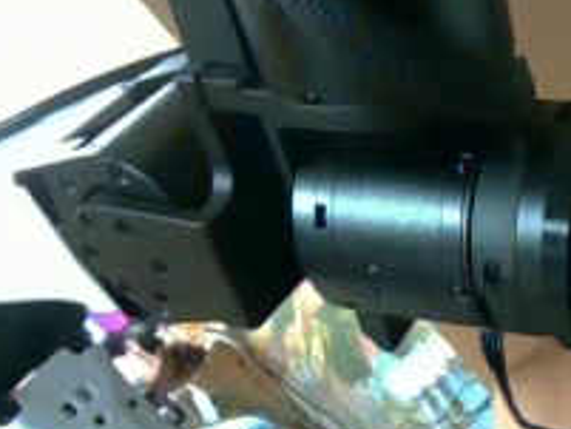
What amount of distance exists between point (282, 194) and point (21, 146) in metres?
0.11

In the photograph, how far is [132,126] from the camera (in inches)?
10.07

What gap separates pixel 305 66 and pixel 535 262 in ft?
0.20

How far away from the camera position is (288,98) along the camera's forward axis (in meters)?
0.20

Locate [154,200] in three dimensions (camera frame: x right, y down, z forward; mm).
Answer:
(-31, -3, 249)

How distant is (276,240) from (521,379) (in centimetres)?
77.5

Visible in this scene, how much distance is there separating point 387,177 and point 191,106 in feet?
0.17

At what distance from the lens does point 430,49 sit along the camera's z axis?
18.5 cm

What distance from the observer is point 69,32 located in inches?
100.81

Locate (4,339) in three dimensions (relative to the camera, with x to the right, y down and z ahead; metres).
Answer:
(-0.124, 0.059, 0.458)

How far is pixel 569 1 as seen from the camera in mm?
851

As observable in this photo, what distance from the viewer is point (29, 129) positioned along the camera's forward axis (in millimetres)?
320

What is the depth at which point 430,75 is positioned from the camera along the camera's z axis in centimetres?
18.7

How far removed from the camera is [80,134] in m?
0.28

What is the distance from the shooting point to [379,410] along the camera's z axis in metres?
2.54

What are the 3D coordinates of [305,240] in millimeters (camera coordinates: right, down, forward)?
(6, 6, 225)
